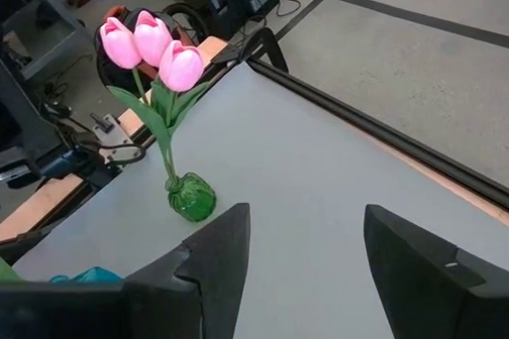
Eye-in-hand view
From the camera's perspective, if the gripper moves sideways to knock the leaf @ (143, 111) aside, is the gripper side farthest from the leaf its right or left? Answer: right
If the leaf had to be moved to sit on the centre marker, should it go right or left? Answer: right
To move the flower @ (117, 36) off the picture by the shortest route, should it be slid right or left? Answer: left
